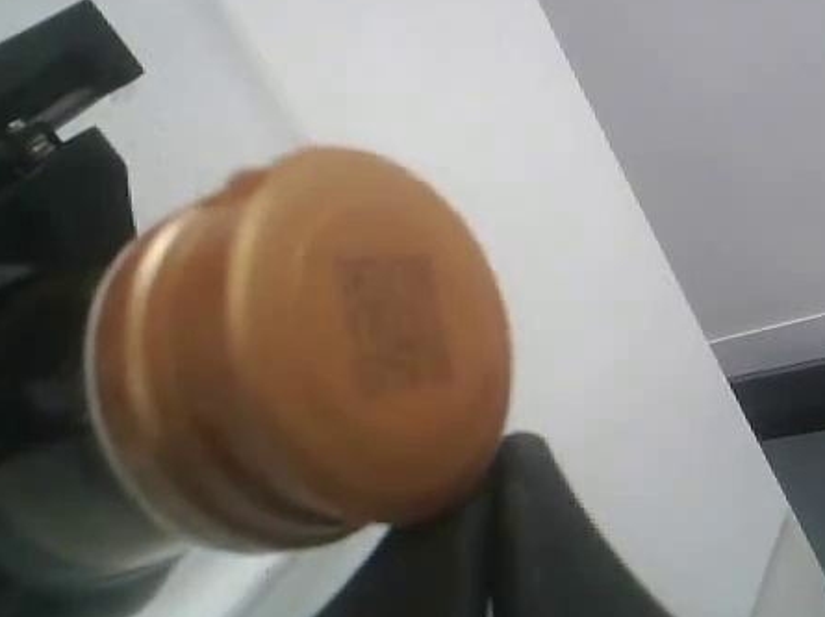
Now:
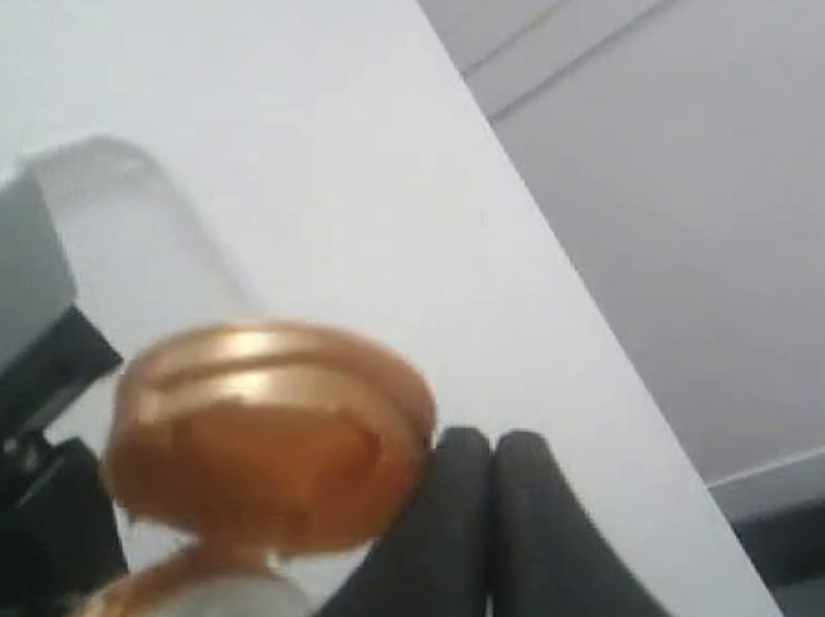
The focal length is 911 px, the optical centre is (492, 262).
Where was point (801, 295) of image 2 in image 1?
[808, 172]
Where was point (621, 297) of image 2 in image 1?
[624, 167]
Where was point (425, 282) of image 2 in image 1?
[444, 104]
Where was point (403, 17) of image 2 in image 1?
out of view
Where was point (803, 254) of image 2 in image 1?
[815, 130]
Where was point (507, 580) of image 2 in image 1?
on the gripper
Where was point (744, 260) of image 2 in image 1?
[753, 133]
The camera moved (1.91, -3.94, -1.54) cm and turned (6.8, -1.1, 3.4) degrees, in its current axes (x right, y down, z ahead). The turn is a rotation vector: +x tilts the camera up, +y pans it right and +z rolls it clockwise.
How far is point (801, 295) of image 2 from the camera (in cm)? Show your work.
In image 1: (808, 172)
Lens distortion: small
Without the rotation = (808, 172) rotated by (-6.8, 1.1, -3.4) degrees = (823, 261)
Parallax in y = 261 − 295 = -34 px
Pixels from centre = 261 − 262 = -1 px
Depth = (focal length × move down − pixels from centre × move ahead) / parallax = (911 × (-3.94) − (-1) × (-1.54)) / (-34) = (-3589.34 − 1.54) / (-34) = -3590.88 / (-34) = 105.6 cm
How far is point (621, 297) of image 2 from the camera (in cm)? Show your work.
In image 1: (624, 167)
Lens distortion: small
Without the rotation = (624, 167) rotated by (-6.8, 1.1, -3.4) degrees = (638, 267)
Parallax in y = 267 − 297 = -30 px
Pixels from centre = 267 − 262 = 5 px
Depth = (focal length × move down − pixels from centre × move ahead) / parallax = (911 × (-3.94) − 5 × (-1.54)) / (-30) = (-3589.34 − (-7.7)) / (-30) = -3581.64 / (-30) = 119.4 cm
